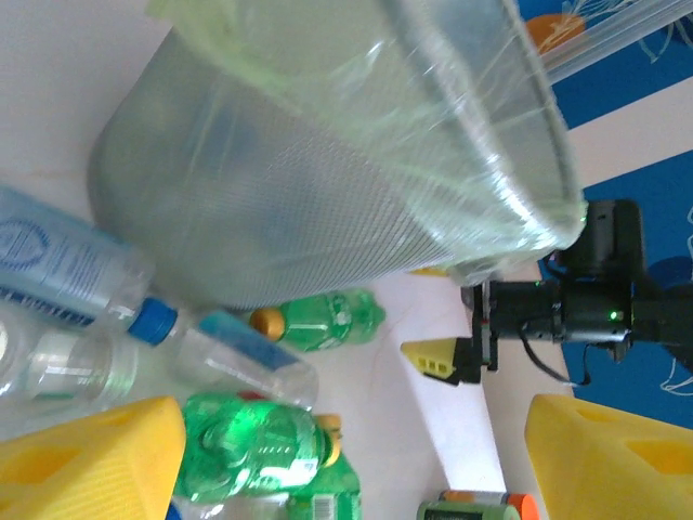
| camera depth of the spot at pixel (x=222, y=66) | 18.5 centimeters |
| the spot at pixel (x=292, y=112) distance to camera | 18.1 centimeters |
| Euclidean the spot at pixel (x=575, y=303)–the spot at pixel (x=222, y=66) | 32.6 centimeters |
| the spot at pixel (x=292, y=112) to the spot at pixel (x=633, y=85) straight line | 75.1 centimeters |
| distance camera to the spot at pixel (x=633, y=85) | 69.6 centimeters |
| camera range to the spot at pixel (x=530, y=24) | 68.4 centimeters |
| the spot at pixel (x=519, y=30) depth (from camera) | 33.8 centimeters |
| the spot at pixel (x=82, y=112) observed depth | 33.7 centimeters |
